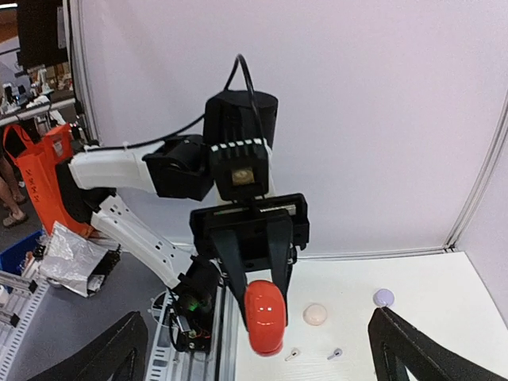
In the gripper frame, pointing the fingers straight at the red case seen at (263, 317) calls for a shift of 0.2 inches right and 1.5 inches down.
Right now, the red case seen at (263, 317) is 2.1 inches from the gripper tips.
